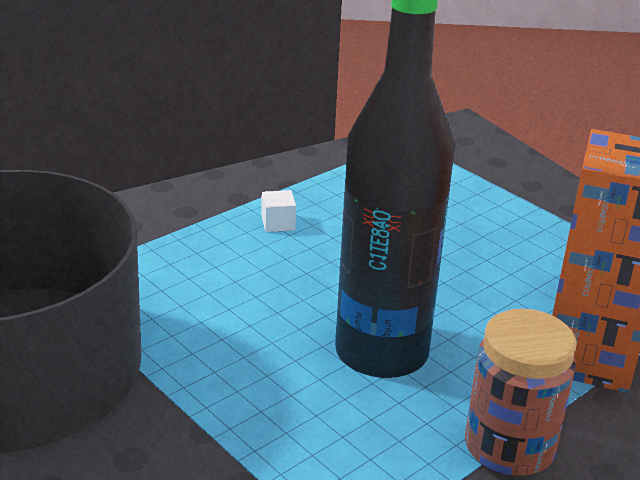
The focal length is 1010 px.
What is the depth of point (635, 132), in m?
3.240
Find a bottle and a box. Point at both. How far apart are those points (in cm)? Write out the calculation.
Bottle: pixel (395, 206), depth: about 69.6 cm
Box: pixel (604, 264), depth: about 72.4 cm
Gap across the image: about 15.8 cm
Depth gap = 72.4 - 69.6 = 2.8 cm
Total distance = sqrt(gap across the image^2 + depth gap^2) = sqrt(15.8^2 + 2.8^2) = 16.0 cm
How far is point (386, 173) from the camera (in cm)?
68.4
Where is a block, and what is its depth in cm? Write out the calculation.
Position in the image: (278, 211)
Edge pixels: (279, 191), (279, 230)
Apparent span = 230 - 191 = 39 px
True span: about 3.7 cm
Depth = focal length * true span / apparent span = 1010 * 3.7 / 39 = 95.8 cm
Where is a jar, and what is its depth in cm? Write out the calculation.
Position in the image: (520, 391)
Edge pixels: (473, 384), (567, 399)
Apparent span = sqrt((567 - 473)^2 + (399 - 384)^2) = 95 px
True span: about 6.2 cm
Depth = focal length * true span / apparent span = 1010 * 6.2 / 95 = 65.9 cm
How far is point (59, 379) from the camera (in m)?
0.681
